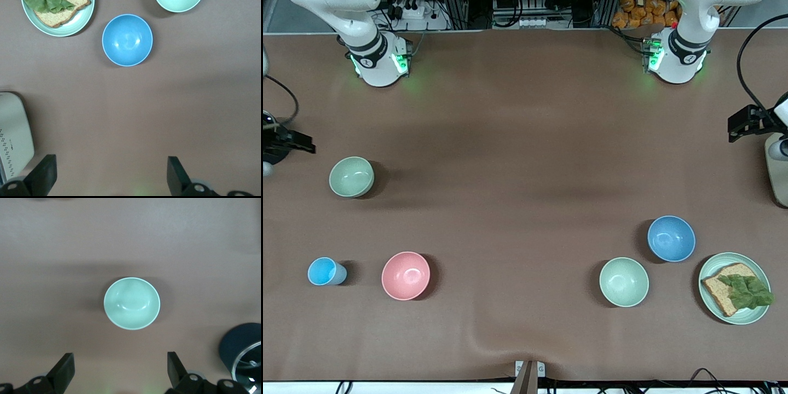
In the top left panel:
the blue bowl at (127, 39) est. width (inches) ... 5.4
the blue bowl at (127, 39) distance to camera (inches) ... 21.6
